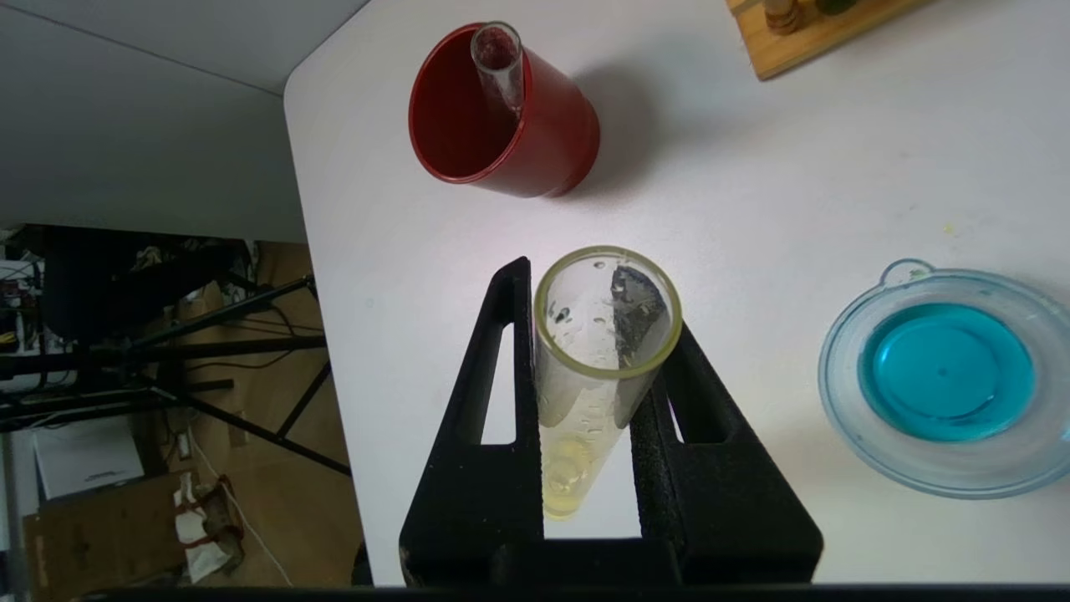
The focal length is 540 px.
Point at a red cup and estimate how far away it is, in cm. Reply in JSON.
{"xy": [525, 157], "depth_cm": 27.6}
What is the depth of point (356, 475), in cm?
46.2
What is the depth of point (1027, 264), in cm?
22.7
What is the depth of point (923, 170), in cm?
24.7
